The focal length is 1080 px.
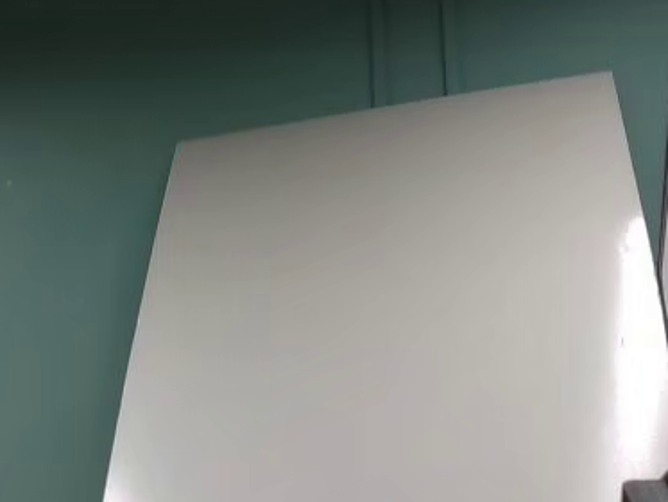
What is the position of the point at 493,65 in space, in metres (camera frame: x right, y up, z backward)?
(0.336, 0.389, -2.304)

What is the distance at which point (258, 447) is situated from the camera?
171.2 cm

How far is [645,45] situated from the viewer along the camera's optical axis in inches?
87.83

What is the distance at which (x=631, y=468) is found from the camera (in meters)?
1.523

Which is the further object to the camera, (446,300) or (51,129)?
(51,129)

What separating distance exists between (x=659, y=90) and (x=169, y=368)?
3.633 ft

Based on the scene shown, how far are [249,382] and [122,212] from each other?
691mm

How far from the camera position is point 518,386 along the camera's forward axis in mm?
1668

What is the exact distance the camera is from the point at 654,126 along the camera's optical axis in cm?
212.3

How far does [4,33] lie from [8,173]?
426mm

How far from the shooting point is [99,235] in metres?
2.336

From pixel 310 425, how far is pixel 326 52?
3.332ft

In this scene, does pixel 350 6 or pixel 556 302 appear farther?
pixel 350 6

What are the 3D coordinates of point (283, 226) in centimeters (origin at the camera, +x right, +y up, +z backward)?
(-9.4, 4.5, -205.5)

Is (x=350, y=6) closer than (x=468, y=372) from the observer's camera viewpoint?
No

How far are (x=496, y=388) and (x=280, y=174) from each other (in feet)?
2.313

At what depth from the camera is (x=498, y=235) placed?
190.3 centimetres

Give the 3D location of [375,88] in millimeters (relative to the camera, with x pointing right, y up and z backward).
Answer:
(89, 346, -2355)

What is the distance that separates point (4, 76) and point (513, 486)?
168.5 cm

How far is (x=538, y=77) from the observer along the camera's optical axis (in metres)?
2.259

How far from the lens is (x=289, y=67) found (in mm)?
2447
